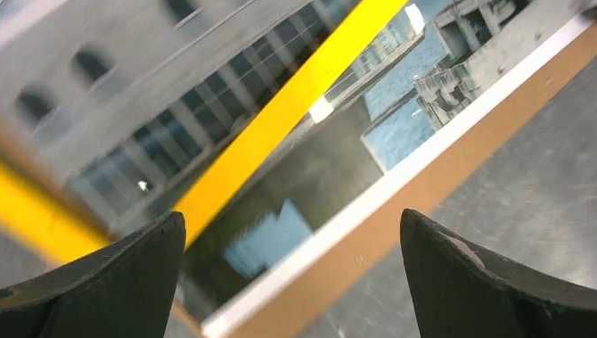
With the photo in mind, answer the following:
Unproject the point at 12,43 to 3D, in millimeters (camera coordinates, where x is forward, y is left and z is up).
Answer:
(204, 154, 68)

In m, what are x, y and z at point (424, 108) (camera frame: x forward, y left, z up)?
(0.269, -0.088, 0.042)

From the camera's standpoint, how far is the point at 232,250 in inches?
9.89

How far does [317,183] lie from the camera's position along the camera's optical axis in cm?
25.8

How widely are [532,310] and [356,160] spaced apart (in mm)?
199

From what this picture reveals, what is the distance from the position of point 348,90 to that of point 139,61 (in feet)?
0.424

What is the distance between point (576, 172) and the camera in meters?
0.319

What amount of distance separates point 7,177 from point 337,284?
8.43 inches

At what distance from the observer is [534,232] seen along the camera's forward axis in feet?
1.042

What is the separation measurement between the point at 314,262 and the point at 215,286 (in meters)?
0.069

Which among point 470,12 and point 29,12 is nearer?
point 29,12

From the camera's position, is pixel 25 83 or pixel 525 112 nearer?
pixel 25 83

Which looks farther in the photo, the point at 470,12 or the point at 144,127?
the point at 470,12

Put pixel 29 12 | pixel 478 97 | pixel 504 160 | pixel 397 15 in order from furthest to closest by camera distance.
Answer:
pixel 504 160 > pixel 478 97 > pixel 397 15 > pixel 29 12

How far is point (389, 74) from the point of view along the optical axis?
259 millimetres

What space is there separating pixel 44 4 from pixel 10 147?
3.16 inches

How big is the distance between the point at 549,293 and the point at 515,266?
2.2cm

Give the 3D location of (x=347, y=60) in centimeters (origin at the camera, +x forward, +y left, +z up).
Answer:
(23.1, -2.9, 6.5)

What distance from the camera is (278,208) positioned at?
25.4 cm

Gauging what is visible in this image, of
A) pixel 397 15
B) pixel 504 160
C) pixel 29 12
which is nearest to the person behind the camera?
pixel 29 12

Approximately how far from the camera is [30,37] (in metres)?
0.206

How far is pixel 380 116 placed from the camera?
0.262m

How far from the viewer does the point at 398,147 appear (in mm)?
268
